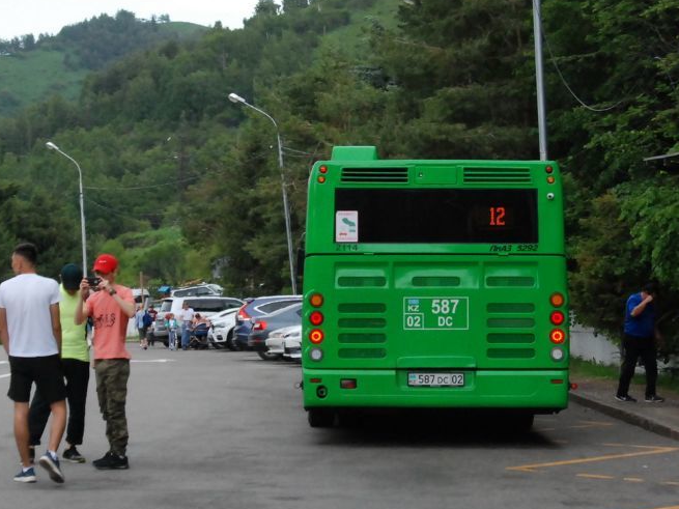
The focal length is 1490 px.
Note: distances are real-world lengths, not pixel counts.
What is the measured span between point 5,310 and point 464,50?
30224 millimetres

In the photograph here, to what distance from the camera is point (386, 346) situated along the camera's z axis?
15.3m

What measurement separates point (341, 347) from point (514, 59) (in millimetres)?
26935

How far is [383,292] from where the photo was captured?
15.4 m

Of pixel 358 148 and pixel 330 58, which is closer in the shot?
pixel 358 148

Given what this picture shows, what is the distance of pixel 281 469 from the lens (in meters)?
13.3

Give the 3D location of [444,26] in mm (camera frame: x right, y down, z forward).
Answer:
(2940, -6410, 41782)

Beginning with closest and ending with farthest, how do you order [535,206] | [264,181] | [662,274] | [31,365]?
1. [31,365]
2. [535,206]
3. [662,274]
4. [264,181]

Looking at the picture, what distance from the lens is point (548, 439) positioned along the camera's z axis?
16.5 metres

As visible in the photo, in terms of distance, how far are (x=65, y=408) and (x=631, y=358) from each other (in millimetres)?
9844

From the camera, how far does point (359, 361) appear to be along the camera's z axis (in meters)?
15.3

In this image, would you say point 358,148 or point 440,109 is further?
point 440,109

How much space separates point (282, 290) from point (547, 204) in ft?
189

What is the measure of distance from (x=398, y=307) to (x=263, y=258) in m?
54.0

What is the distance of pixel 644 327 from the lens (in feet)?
66.3

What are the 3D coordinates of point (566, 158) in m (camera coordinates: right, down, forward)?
(6.09, -2.59, 40.10)

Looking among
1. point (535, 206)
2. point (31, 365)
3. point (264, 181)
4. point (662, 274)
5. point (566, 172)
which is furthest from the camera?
point (264, 181)

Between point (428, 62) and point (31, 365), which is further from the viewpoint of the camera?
point (428, 62)

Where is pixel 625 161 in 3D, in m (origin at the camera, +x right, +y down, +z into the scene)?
(6.06, -1.98, 31.67)

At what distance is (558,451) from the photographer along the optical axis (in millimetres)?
15178

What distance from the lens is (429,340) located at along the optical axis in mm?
15289

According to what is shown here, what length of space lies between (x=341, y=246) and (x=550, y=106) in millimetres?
25799

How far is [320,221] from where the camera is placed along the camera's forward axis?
51.0ft
